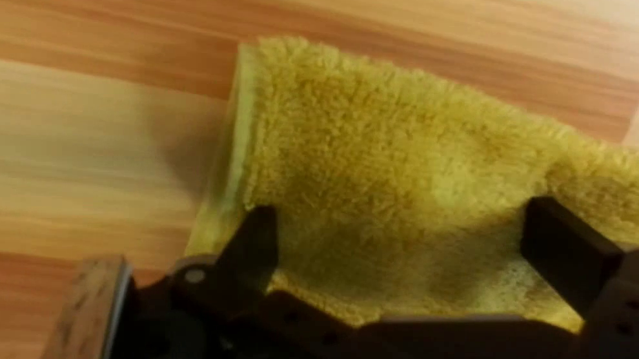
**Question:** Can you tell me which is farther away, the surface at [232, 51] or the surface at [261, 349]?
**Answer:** surface at [232, 51]

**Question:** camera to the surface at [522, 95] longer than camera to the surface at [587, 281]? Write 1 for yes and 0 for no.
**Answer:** 1

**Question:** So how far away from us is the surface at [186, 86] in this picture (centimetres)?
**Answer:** 13

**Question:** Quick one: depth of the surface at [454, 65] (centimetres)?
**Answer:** 14

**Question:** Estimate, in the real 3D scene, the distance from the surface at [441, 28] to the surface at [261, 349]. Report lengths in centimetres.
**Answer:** 10

